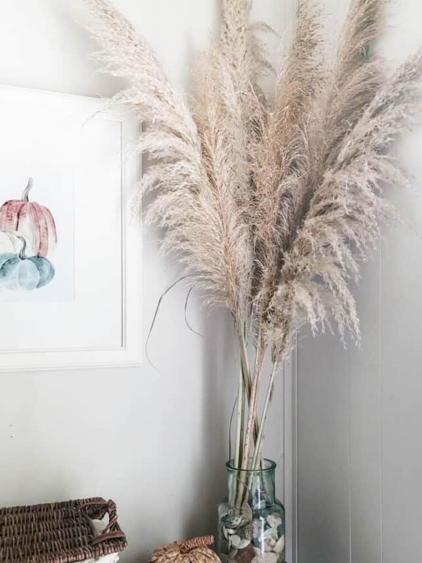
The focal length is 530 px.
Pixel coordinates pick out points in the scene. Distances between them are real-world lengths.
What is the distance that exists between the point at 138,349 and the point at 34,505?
0.40 metres

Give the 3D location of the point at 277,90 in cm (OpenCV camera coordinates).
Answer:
(14, -41, 116)

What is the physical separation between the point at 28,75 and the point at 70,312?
534mm

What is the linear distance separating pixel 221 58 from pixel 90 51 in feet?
1.00

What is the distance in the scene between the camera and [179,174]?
1.14m

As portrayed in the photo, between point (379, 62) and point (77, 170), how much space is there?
68 centimetres

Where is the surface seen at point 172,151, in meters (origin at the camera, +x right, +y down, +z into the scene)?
(-0.08, -0.28, 1.14)

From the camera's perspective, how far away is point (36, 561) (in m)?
0.86

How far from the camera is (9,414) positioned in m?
1.16

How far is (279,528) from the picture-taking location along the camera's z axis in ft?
3.70

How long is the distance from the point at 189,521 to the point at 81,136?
954mm

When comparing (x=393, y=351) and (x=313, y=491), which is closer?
(x=393, y=351)

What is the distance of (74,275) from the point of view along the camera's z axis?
1213mm

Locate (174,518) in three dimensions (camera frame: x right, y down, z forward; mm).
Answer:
(-90, 578, 1274)

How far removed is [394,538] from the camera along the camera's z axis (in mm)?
1009

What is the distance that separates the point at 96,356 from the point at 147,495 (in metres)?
0.36

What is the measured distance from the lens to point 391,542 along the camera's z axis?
3.33ft

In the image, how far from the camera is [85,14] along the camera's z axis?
4.06 ft

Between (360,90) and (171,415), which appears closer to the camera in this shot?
(360,90)

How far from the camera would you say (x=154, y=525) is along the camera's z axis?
1.25 metres
